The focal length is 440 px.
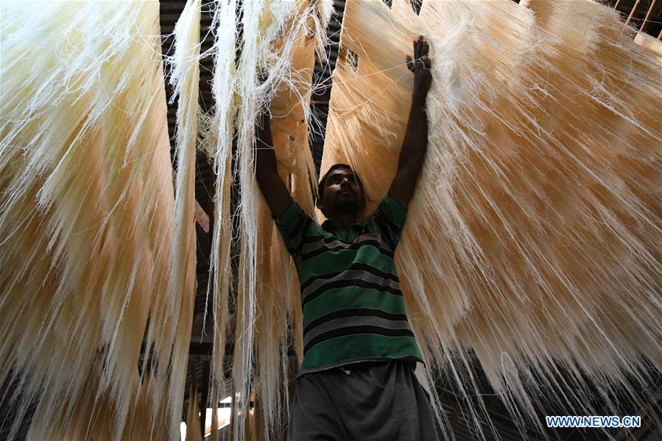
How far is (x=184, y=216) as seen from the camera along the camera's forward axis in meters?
0.97

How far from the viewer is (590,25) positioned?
1.03 meters

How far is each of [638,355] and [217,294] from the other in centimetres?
109

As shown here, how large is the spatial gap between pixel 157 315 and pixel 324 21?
82cm

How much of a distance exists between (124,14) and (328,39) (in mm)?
484

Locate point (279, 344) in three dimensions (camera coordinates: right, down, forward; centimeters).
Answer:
(-14, 34, 119)

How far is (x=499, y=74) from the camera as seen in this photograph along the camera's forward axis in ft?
3.41

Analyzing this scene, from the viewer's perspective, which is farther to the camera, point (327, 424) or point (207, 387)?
point (207, 387)

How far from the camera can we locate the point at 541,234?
1091 mm

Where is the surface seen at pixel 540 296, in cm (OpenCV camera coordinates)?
(54, 20, 114)

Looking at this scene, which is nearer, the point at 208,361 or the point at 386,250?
the point at 386,250

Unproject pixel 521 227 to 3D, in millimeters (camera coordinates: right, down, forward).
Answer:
(479, 18, 1100)

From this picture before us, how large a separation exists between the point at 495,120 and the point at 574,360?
0.70 meters

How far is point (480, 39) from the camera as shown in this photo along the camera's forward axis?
104 centimetres

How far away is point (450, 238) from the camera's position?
1117mm

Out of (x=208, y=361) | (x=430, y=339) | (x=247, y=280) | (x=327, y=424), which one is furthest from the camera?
(x=208, y=361)

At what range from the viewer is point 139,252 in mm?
1007

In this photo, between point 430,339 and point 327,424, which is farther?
point 430,339

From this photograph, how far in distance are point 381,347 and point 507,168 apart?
1.72ft

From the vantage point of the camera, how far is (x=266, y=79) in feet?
3.10

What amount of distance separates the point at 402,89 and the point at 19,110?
33.6 inches

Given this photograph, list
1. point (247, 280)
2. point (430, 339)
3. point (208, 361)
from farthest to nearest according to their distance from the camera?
point (208, 361)
point (430, 339)
point (247, 280)

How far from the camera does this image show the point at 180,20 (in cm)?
100
